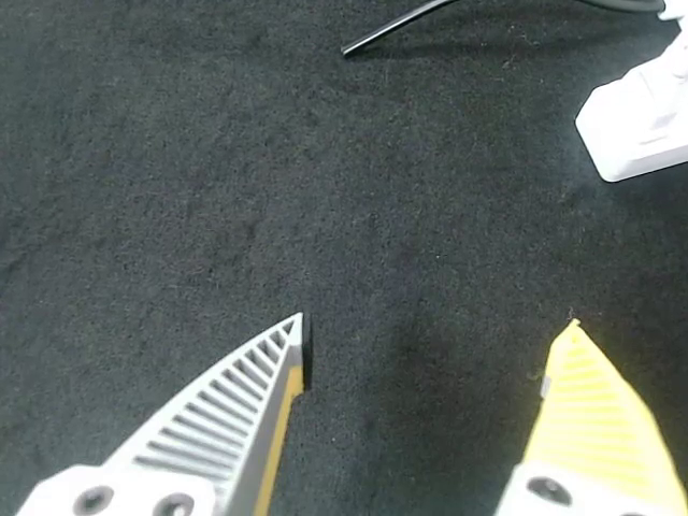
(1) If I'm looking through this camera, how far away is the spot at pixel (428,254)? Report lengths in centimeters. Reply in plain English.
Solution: The camera is separated from the spot at pixel (428,254) by 17 cm.
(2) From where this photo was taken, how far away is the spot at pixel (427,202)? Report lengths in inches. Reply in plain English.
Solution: The range from the camera to the spot at pixel (427,202) is 7 in.
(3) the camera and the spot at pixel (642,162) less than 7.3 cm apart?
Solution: No.
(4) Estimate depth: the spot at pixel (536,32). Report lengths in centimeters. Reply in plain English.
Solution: The z-distance from the camera to the spot at pixel (536,32) is 20 cm.
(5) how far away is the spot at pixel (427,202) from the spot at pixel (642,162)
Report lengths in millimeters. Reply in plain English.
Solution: Taking depth into account, the spot at pixel (642,162) and the spot at pixel (427,202) are 70 mm apart.
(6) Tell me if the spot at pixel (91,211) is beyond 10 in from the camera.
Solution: No.
